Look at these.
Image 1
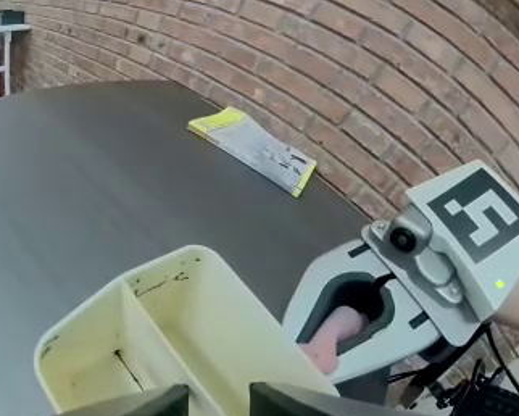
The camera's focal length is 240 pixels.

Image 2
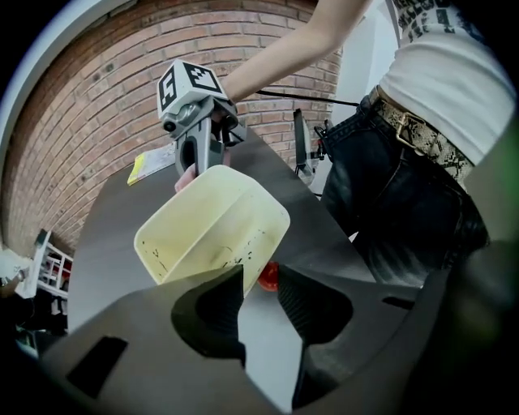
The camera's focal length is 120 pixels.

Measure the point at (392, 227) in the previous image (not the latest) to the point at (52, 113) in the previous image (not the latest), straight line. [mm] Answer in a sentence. The vector from the point at (392, 227) in the previous image (not the latest) to the point at (52, 113) in the previous image (not the latest) has a length of 532 millimeters.
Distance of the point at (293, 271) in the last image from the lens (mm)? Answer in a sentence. The point at (293, 271) in the last image lies at roughly 82 millimeters from the camera.
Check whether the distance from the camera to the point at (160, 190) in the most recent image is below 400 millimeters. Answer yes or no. yes
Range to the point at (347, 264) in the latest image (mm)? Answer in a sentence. The distance between the lens and the point at (347, 264) in the latest image is 166 millimeters.
